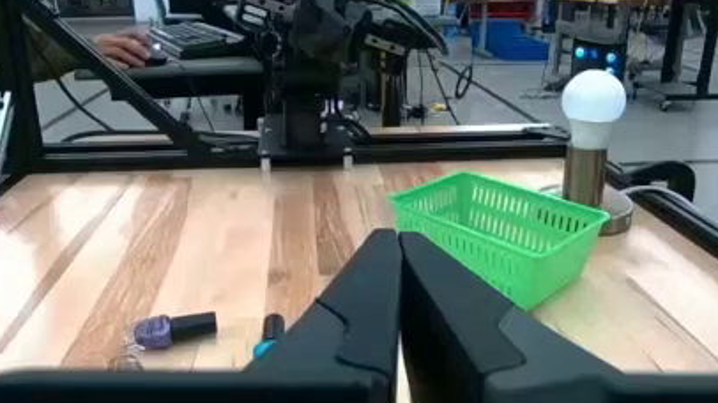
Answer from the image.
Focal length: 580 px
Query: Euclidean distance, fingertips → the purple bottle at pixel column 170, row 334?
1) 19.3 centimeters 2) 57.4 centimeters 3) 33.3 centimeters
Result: 3
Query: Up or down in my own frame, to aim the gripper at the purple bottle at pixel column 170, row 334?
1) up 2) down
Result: 2
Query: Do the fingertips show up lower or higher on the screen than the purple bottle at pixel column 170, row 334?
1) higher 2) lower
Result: 1
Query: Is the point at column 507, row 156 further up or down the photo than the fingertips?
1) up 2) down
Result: 1
